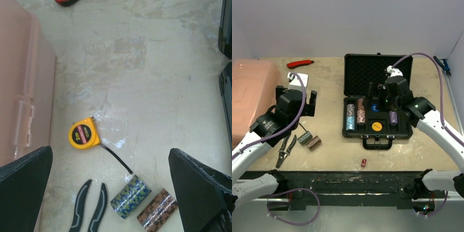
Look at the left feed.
From the fingertips, how far forward (along the gripper axis) is the yellow tape measure at pixel 83,134? No need to be exact.
Answer:
164 mm
Operator check: the yellow tape measure at pixel 83,134 left or right of TCP?
Answer:
left
